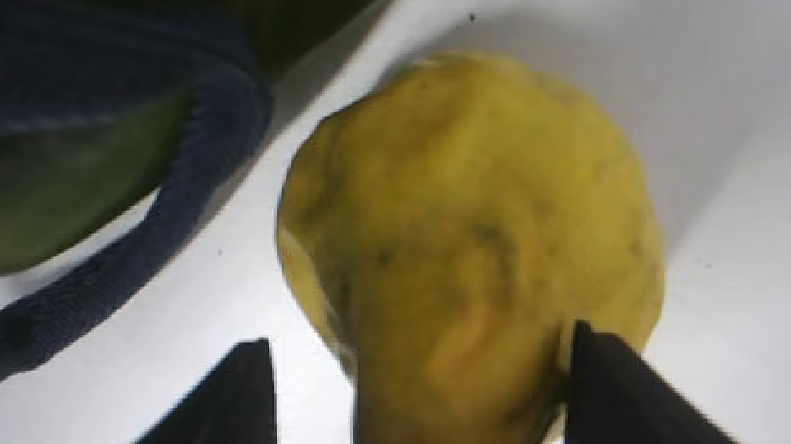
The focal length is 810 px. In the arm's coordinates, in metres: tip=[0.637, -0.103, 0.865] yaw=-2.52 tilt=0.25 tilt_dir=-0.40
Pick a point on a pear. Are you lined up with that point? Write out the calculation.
Pear: pixel (468, 307)
Spot straight below the gripper: (422, 395)
Offset right in the picture: about 0.007 m
Offset up in the picture: about 0.016 m
Picture right, in the arm's axes = (cos(yaw), sin(yaw)) = (cos(-2.52), sin(-2.52)) = (-0.813, -0.582)
Picture up, in the arm's axes = (-sin(yaw), cos(yaw)) = (0.582, -0.813)
Move = offset right * picture right + offset up * picture up = 0.007 * (-0.813, -0.582) + 0.016 * (0.582, -0.813) = (0.004, -0.017) m
New position = tip + move = (0.637, -0.103) + (0.004, -0.017) = (0.641, -0.120) m
Distance to move = sqrt(0.004^2 + (-0.017)^2) = 0.017 m
Lined up (within 0.02 m)? 0.017 < 0.02, so yes
